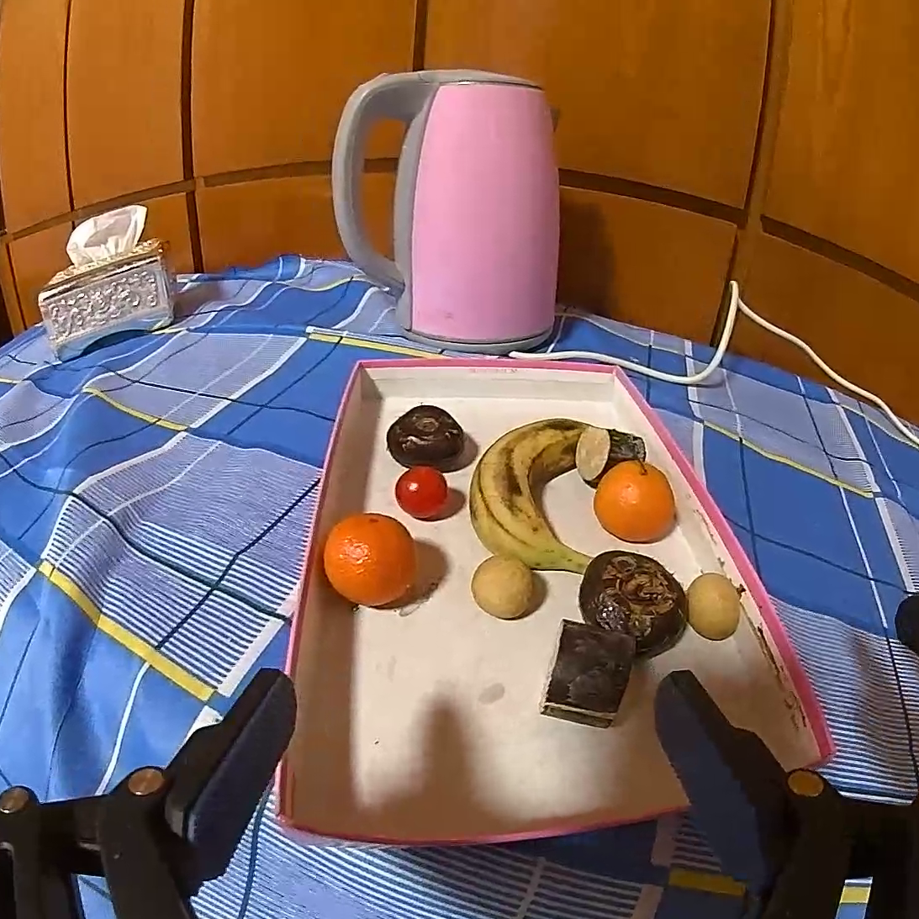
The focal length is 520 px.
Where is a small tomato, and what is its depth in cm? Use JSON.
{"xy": [421, 492], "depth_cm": 24.7}
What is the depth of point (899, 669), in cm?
20.2
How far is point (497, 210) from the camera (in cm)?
33.8
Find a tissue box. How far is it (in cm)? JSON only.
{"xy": [108, 298], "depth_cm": 43.7}
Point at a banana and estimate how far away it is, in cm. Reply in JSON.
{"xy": [520, 492], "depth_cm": 24.3}
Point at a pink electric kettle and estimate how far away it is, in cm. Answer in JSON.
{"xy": [467, 214], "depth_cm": 33.8}
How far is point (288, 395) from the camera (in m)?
0.36
